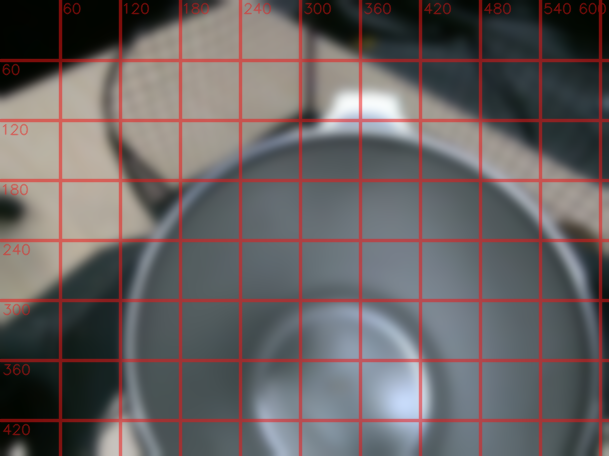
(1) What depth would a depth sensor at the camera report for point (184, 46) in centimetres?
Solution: 52.9 cm
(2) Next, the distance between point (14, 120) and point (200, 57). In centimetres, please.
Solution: 21.9 cm
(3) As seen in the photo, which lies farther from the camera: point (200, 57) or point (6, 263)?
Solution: point (200, 57)
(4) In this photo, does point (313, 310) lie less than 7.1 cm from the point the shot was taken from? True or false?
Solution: false
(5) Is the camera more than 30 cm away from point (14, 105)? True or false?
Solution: true
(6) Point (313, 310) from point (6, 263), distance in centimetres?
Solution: 35.1 cm
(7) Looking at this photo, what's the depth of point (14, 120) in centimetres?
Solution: 44.6 cm
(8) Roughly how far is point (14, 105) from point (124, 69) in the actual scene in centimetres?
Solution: 12.7 cm
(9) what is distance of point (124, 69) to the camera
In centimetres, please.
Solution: 50.0 cm
